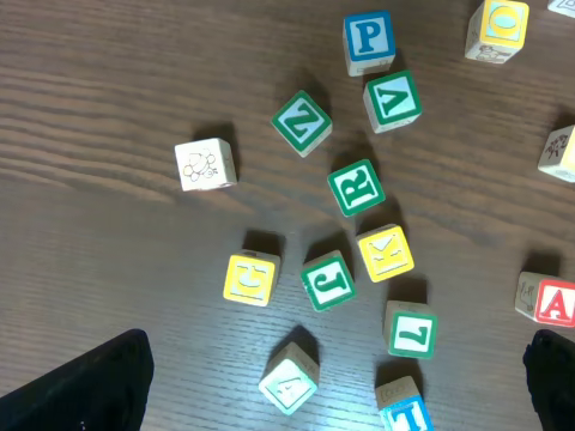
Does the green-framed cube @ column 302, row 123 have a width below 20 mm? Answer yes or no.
no
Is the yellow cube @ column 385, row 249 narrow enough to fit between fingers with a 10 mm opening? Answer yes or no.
no
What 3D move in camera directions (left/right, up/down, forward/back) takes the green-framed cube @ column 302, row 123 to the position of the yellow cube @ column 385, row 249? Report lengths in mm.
54 mm to the right, 82 mm down, 4 mm forward
